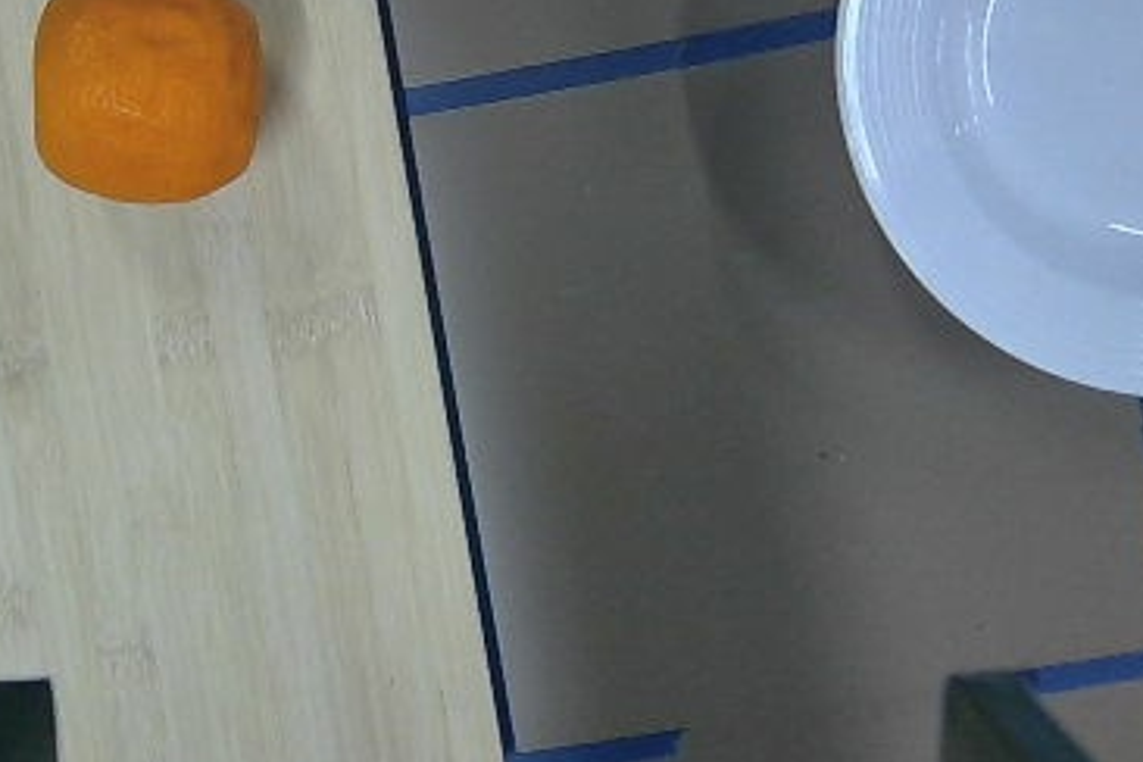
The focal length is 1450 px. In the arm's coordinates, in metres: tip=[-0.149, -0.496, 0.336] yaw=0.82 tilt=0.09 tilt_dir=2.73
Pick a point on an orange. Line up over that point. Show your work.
Orange: pixel (148, 57)
Spot straight below the gripper: (446, 329)
Gap right in the image: about -0.086 m
Gap up in the image: about 0.091 m
Image right, in the arm's axes = (cos(yaw), sin(yaw)) = (cos(0.82), sin(0.82)) = (0.682, 0.731)
Image up, in the arm's axes = (-sin(yaw), cos(yaw)) = (-0.731, 0.682)
Move = gap right * image right + gap up * image up = -0.086 * (0.682, 0.731) + 0.091 * (-0.731, 0.682) = (-0.125, -0.001) m
Target = tip + move = (-0.149, -0.496) + (-0.125, -0.001) = (-0.274, -0.497) m
Length of the move = sqrt((-0.125)^2 + (-0.001)^2) = 0.125 m
Lined up to begin with (within 0.02 m)? 0.125 >= 0.02, so no
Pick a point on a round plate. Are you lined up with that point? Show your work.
Round plate: pixel (1103, 4)
Spot straight below the gripper: (446, 329)
Gap right in the image: about 0.220 m
Gap up in the image: about 0.107 m
Image right, in the arm's axes = (cos(yaw), sin(yaw)) = (cos(0.82), sin(0.82)) = (0.682, 0.731)
Image up, in the arm's axes = (-sin(yaw), cos(yaw)) = (-0.731, 0.682)
Move = gap right * image right + gap up * image up = 0.220 * (0.682, 0.731) + 0.107 * (-0.731, 0.682) = (0.072, 0.234) m
Target = tip + move = (-0.149, -0.496) + (0.072, 0.234) = (-0.077, -0.262) m
Length of the move = sqrt(0.072^2 + 0.234^2) = 0.245 m
Lined up (within 0.02 m)? 0.245 >= 0.02, so no
